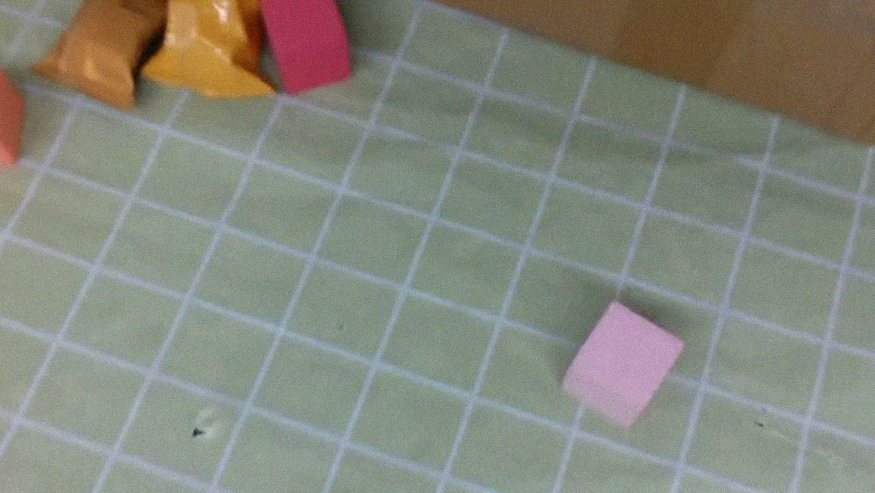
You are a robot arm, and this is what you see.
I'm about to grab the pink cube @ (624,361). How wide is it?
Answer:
1.4 inches
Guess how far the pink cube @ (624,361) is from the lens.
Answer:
15.9 inches
